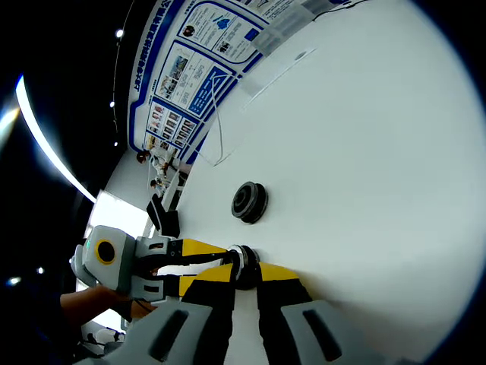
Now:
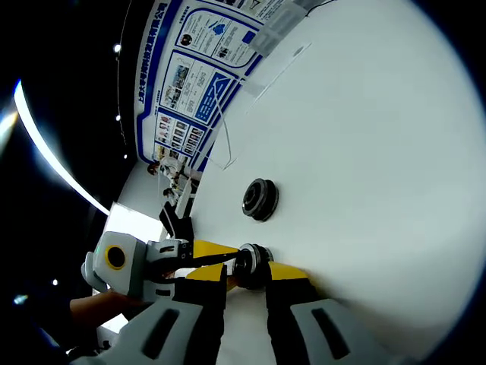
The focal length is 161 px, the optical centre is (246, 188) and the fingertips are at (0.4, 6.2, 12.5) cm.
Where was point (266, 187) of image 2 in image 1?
[257, 191]
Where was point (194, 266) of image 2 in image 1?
[182, 264]
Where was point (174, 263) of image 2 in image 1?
[162, 260]
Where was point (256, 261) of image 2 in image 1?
[243, 262]
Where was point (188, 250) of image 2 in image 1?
[177, 248]
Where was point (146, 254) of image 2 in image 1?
[135, 250]
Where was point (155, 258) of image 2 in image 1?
[144, 254]
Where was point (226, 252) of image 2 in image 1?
[214, 252]
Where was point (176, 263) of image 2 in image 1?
[165, 260]
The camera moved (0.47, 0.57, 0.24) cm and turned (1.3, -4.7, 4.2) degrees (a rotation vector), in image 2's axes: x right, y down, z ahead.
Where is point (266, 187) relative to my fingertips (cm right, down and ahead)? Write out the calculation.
In image 1: (257, 191)
Lens distortion: small
Without the rotation = (257, 191) rotated by (-1.3, 4.7, -4.2) degrees = (271, 193)
Shift in y = 193 - 187 = 6 px, too small to triangulate
Depth by eye ≈ 15.2 cm
Right of the camera = (x - centre x) × depth / focal length = (266 - 246) × 15.2 / 161 = 1.9 cm
Down from the camera = (y - centre y) × depth / focal length = (187 - 188) × 15.2 / 161 = -0.1 cm
From the fingertips = (right, down, depth) - fingertips = (1.9, -0.1, 15.2) - (0.4, 6.2, 12.5) = (1.5, -6.3, 2.7) cm
Between the fingers? no
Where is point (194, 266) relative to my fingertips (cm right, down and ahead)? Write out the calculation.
In image 1: (182, 264)
Lens distortion: too large to triangulate
Depth by eye ≈ 14.5 cm
Right of the camera ≈ -5.3 cm
Down from the camera ≈ 8.0 cm
From the fingertips = (right, down, depth) - fingertips = (-5.3, 8.0, 14.5) - (0.4, 6.2, 12.5) = (-5.7, 1.8, 2.0) cm
Between the fingers? no
